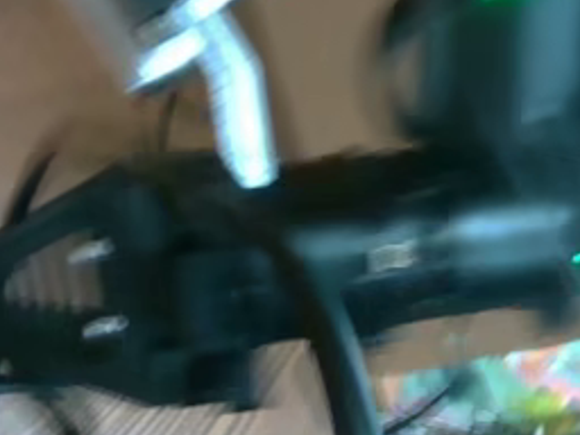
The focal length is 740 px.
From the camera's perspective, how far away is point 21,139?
459mm

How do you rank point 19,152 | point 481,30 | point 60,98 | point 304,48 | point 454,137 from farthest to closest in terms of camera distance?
point 304,48, point 60,98, point 19,152, point 454,137, point 481,30

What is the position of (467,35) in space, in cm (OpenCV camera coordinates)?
(4.6, -4.7, 18.8)

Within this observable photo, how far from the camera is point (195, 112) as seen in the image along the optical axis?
2.172 feet

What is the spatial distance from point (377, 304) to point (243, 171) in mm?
55

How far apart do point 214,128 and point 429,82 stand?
0.497 meters

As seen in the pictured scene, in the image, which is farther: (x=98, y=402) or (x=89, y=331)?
(x=98, y=402)

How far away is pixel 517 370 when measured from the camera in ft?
7.689

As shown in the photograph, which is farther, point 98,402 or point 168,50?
point 98,402

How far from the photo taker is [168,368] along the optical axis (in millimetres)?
201

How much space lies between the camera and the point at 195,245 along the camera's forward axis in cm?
19.9

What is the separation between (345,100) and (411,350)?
0.320m

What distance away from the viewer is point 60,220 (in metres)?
0.203

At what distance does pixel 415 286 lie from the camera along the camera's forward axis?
0.212 m

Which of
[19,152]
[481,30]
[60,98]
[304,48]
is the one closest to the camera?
[481,30]

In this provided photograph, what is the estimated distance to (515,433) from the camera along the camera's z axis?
7.547 ft

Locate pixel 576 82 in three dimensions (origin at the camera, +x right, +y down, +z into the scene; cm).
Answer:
(7.6, -3.6, 19.0)

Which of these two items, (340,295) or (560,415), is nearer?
(340,295)

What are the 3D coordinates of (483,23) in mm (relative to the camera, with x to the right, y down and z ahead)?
(49, -49, 184)

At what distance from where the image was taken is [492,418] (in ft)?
7.691

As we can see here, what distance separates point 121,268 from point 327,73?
67.9cm

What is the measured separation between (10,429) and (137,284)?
9.64 inches

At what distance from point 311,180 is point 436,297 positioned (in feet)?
0.166
